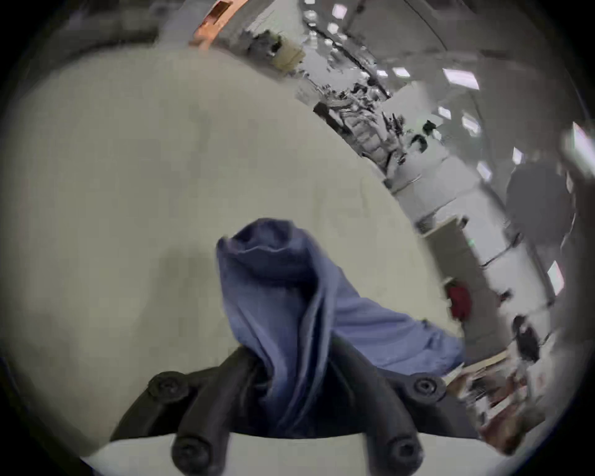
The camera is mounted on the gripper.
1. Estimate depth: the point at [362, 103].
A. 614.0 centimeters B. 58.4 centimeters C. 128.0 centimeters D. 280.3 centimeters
D. 280.3 centimeters
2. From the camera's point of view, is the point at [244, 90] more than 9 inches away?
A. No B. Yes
B. Yes
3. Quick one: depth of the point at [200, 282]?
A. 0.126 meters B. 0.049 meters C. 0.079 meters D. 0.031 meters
A. 0.126 meters
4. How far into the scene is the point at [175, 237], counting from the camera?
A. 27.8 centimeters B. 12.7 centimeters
B. 12.7 centimeters
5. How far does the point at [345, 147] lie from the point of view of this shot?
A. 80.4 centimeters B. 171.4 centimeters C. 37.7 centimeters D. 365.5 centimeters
A. 80.4 centimeters
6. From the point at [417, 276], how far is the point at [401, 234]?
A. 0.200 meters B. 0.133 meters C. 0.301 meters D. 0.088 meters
A. 0.200 meters
